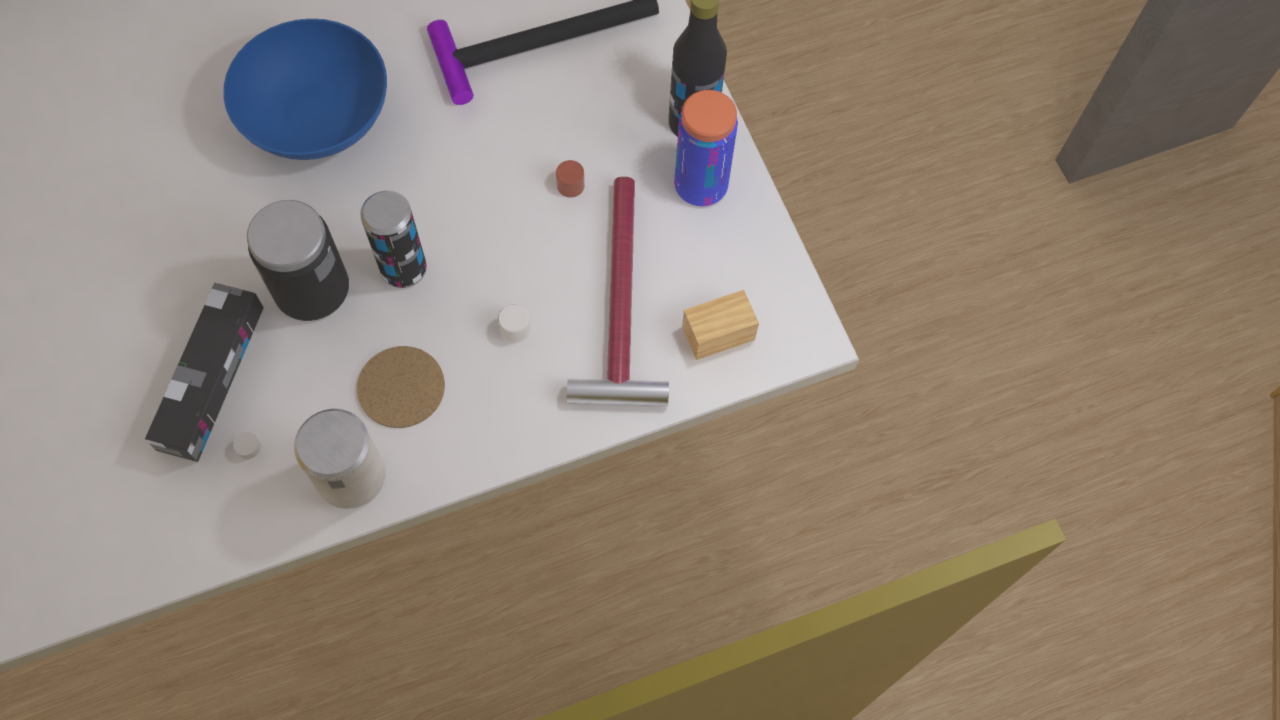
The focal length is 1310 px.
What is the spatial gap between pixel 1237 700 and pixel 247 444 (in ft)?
5.601

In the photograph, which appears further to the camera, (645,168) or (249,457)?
(645,168)

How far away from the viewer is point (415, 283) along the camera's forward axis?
4.868 feet

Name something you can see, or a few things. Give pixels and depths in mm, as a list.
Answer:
- cap (247,445): 1398 mm
- block (720,324): 1428 mm

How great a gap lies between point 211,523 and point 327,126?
0.493m

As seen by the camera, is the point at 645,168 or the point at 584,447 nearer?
the point at 584,447

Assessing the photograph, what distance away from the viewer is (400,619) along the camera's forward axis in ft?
7.343

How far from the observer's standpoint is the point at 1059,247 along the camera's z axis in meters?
2.541

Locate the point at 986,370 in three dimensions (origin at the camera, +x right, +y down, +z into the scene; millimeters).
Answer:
(643, 19, 2437)

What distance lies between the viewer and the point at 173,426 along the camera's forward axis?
1.377m

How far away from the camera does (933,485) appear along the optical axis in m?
2.348

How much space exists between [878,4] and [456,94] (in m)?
1.462

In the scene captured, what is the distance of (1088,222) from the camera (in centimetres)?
256.4

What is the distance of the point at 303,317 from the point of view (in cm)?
145.5

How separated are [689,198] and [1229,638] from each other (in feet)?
4.500

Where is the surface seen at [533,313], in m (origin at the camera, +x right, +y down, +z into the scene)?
(-0.120, -0.052, 1.479)

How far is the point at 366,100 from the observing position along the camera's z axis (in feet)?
5.148
